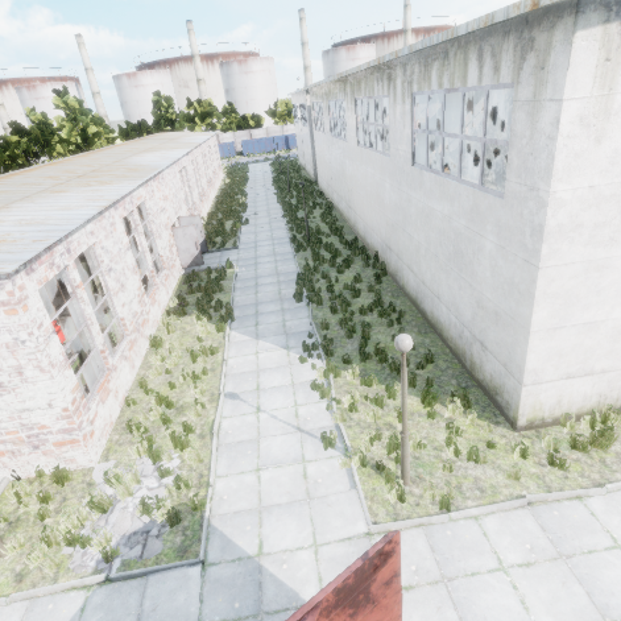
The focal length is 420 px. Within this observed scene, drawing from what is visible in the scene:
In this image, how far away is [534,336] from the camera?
8.39 m

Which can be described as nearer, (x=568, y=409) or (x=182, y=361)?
(x=568, y=409)

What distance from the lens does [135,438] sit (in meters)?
9.92

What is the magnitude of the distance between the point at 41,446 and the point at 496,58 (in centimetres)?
1255

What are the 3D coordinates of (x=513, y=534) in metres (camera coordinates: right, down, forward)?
(3.56, 3.93, 7.35)

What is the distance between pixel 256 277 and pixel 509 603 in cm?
1590

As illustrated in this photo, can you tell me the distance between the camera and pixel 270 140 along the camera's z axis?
7027 cm

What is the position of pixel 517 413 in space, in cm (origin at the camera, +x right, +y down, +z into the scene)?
(455, 227, 926)

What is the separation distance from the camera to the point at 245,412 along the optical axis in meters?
11.2

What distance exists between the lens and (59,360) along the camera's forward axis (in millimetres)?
9170

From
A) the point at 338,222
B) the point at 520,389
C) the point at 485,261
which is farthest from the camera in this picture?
the point at 338,222

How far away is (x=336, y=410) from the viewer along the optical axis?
10.8m

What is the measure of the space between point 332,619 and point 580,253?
7.19 metres

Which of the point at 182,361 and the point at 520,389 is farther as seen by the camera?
the point at 182,361

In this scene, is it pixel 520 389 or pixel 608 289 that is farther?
pixel 520 389

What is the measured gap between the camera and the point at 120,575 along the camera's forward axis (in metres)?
7.32

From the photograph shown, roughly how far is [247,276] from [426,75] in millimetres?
11762

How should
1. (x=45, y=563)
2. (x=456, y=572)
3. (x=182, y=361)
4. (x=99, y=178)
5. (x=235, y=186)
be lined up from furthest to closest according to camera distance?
(x=235, y=186) > (x=99, y=178) > (x=182, y=361) > (x=45, y=563) > (x=456, y=572)

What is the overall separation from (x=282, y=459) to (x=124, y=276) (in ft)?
27.2

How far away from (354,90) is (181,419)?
1653cm

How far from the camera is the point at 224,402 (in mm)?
11632

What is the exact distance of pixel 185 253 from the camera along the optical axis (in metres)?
21.8

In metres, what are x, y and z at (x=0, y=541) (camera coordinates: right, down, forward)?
(-5.91, 4.41, 7.96)
